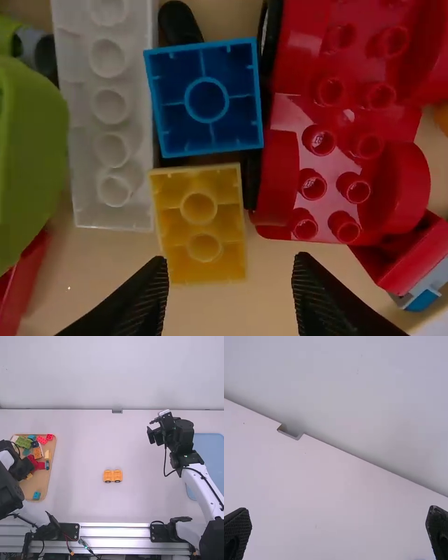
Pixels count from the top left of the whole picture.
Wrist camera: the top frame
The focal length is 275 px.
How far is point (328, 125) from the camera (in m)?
0.092
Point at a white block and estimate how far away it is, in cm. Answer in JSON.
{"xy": [91, 209], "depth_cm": 11.1}
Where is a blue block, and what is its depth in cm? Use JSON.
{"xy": [241, 136], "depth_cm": 8.9}
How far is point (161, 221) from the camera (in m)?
0.100
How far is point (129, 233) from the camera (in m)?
0.130
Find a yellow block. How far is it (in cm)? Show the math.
Location: (204, 225)
Edges: (157, 227), (243, 221)
Apparent size = √((243 - 157)² + (227 - 221)²) = 86 px
Physical size ≈ 3.2 cm
Distance = focal length · physical size / apparent size = 275 · 3.2 / 86 = 10.2 cm
